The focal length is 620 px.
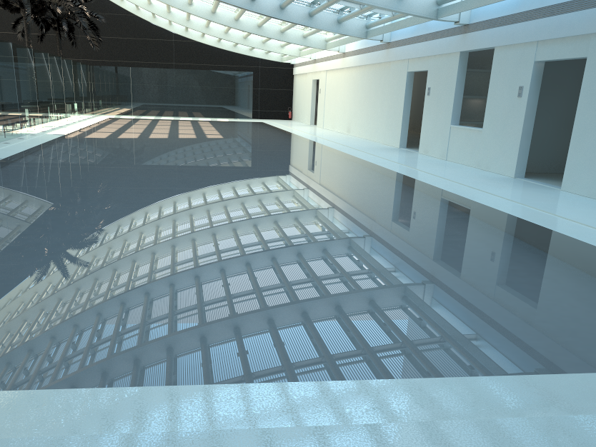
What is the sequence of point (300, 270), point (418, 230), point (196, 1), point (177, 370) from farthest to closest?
point (196, 1) → point (418, 230) → point (300, 270) → point (177, 370)

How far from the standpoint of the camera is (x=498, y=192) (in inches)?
451

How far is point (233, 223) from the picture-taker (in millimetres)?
7966

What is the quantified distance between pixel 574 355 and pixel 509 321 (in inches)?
26.4

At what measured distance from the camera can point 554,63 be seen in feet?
47.8

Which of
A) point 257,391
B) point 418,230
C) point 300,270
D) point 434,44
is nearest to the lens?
point 257,391

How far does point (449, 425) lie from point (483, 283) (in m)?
2.92

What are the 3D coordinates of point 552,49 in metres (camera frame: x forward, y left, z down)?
(12.77, -4.78, -3.19)

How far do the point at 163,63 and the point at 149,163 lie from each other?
26.5 meters

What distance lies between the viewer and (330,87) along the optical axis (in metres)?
30.9

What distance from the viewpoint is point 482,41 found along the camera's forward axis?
51.2 feet

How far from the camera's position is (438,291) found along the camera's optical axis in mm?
5383

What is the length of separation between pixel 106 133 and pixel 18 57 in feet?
12.9

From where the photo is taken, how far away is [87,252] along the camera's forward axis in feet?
20.3

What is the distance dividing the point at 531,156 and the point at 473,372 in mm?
12174

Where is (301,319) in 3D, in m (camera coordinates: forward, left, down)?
(4.52, -0.03, 0.70)

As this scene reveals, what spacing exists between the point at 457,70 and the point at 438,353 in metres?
14.0

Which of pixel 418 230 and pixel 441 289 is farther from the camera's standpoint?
pixel 418 230

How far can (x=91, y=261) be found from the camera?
5.85 metres

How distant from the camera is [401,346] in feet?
13.4

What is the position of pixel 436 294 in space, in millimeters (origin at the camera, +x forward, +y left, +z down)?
(5295, -1174, 600)

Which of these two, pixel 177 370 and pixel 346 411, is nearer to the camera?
pixel 346 411

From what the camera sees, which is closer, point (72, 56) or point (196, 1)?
point (196, 1)
